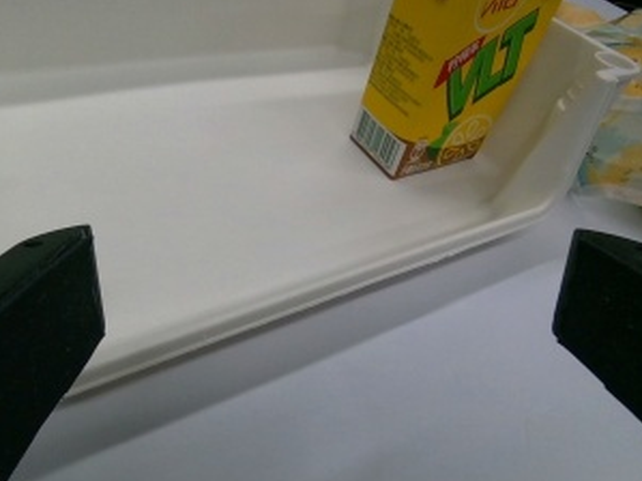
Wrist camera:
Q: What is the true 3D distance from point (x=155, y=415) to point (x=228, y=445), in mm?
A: 24
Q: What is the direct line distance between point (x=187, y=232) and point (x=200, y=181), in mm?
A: 34
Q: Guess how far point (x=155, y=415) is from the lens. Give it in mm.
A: 135
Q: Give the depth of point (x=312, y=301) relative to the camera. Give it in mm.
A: 157
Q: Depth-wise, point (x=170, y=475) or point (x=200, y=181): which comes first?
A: point (x=170, y=475)
